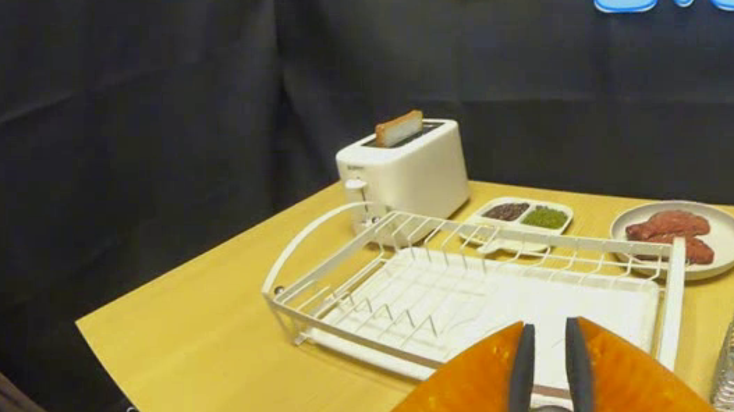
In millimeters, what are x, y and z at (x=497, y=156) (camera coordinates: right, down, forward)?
(249, -108, 842)

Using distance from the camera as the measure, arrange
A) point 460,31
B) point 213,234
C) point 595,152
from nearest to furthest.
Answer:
point 595,152 < point 460,31 < point 213,234

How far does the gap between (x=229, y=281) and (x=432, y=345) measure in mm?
365

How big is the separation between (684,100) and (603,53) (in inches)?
6.46

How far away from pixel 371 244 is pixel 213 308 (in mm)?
272

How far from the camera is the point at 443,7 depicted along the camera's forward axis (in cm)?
78.9

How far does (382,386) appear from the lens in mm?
419

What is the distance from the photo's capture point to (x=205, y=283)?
69.3cm

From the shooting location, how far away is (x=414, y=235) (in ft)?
2.17

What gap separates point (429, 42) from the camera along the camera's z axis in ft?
2.75

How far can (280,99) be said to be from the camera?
43.07 inches

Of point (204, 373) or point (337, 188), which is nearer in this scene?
point (204, 373)

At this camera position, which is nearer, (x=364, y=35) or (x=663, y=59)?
(x=663, y=59)

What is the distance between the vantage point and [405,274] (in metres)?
0.60

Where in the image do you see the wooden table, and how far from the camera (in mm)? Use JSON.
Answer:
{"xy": [206, 348], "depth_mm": 527}

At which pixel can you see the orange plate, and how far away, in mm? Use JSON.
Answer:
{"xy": [471, 397], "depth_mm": 102}

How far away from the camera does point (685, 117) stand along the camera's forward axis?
57.3cm

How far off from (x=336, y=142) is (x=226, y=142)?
269 mm

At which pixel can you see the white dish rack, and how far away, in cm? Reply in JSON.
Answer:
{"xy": [471, 292], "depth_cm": 53.0}

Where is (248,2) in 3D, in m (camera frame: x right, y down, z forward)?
(-0.323, -0.511, 0.961)
